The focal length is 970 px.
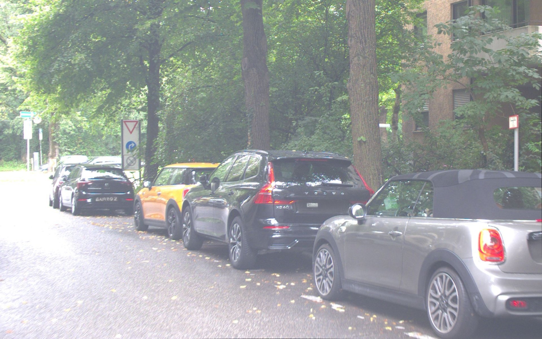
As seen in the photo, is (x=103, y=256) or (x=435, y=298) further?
(x=103, y=256)

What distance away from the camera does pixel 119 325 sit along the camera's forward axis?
28.5ft

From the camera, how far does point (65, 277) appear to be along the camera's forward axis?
1206cm

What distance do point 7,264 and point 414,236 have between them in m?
6.83

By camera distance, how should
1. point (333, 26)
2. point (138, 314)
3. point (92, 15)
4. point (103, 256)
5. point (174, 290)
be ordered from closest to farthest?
point (138, 314) → point (174, 290) → point (103, 256) → point (333, 26) → point (92, 15)

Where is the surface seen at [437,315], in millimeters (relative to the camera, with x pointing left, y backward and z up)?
(-1442, -8292, -1268)

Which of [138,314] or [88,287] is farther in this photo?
[88,287]

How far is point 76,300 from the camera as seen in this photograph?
10290 mm

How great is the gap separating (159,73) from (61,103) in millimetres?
3989

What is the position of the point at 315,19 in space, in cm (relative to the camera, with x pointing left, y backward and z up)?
(-143, -2992, 451)

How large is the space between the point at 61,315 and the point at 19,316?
1.34ft

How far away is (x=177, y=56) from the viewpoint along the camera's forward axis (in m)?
31.0

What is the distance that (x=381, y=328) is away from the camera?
28.7 ft

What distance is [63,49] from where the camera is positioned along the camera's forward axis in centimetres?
3289

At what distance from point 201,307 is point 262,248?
3107 mm

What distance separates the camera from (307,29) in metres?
27.7

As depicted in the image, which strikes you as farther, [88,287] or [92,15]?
[92,15]

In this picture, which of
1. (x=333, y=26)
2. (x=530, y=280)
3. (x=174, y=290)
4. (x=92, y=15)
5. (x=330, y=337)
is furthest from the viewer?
(x=92, y=15)

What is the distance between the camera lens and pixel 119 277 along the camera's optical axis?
12120 mm

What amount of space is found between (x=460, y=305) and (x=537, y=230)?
87 cm

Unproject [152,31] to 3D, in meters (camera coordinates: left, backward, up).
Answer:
(3.75, -31.13, 4.30)

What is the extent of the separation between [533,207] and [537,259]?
1.48 m

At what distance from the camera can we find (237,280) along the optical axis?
39.9 ft
